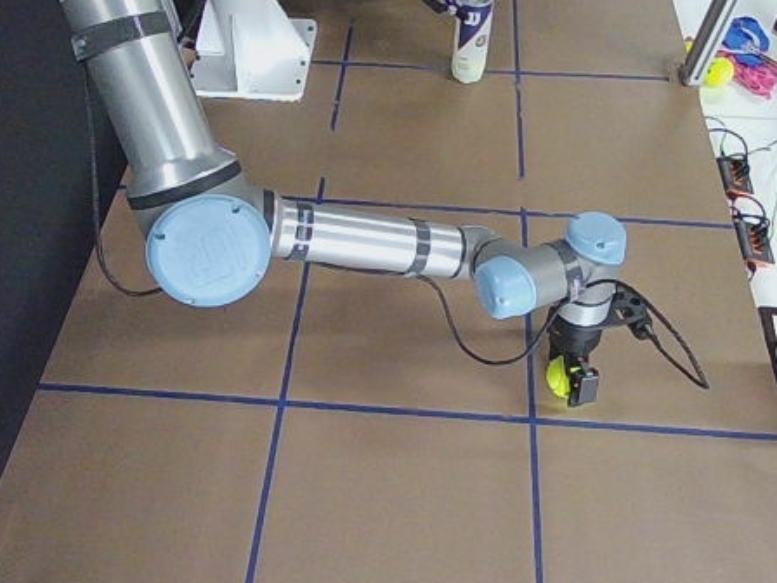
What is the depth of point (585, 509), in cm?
93.4
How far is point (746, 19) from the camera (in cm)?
172.4
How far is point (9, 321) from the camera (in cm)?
110.3
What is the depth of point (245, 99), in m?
1.410
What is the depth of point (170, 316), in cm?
111.1
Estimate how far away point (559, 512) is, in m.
0.931
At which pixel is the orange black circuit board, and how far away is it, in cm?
(734, 169), 138.1 cm
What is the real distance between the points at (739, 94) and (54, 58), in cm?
151.3
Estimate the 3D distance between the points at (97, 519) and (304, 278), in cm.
47.9
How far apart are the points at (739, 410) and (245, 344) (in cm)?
80.5
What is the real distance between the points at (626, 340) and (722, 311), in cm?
18.6
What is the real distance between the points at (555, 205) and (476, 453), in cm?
50.7
